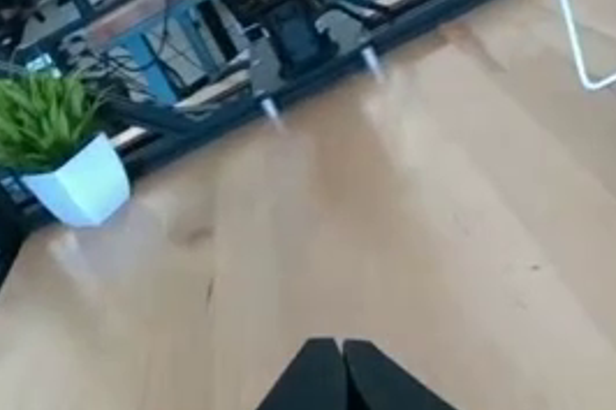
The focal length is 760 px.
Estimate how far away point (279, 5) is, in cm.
71.4
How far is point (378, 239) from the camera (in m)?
0.460
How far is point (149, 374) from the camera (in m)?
0.460
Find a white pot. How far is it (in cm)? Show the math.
Position in the image: (86, 181)
Edge pixels: (47, 209), (124, 166)
Apparent span = √((124 − 47)² + (209 − 166)²) = 88 px
True span ≈ 8.3 cm
Distance from the camera = focal length × true span ÷ apparent span = 760 × 8.3 ÷ 88 = 71.7 cm
